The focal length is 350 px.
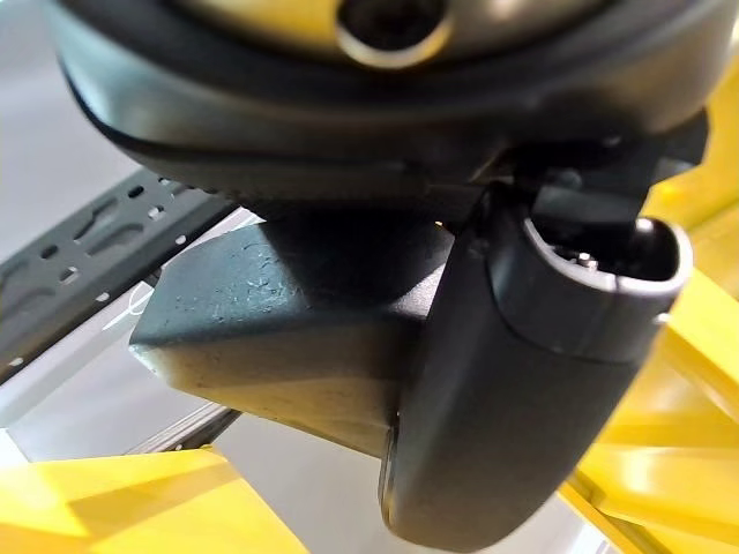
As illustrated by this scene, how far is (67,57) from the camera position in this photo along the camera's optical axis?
0.158 ft

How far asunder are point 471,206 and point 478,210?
0.035ft

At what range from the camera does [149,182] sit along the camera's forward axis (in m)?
0.232

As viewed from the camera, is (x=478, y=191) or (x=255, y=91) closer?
(x=255, y=91)

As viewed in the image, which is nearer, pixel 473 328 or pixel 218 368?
pixel 473 328

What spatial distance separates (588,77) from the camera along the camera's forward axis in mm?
44

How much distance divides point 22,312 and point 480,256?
0.255 meters

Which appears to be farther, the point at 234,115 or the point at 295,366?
the point at 295,366

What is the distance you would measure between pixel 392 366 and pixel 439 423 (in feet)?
0.056

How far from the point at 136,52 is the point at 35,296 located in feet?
0.745

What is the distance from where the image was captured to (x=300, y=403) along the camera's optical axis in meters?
0.095

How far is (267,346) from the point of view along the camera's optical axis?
0.080 metres

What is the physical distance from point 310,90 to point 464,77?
0.020 metres

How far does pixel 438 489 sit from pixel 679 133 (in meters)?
0.080

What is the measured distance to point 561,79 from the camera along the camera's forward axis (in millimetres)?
44

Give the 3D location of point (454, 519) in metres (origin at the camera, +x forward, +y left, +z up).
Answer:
(0.083, -0.016, -0.055)

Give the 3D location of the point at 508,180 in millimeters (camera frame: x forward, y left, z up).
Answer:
(60, -21, 19)

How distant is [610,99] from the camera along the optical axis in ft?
0.151

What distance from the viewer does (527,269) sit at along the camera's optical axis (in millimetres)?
53

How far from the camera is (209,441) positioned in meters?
0.549

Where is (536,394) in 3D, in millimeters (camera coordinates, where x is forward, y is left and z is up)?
(60, -26, -18)
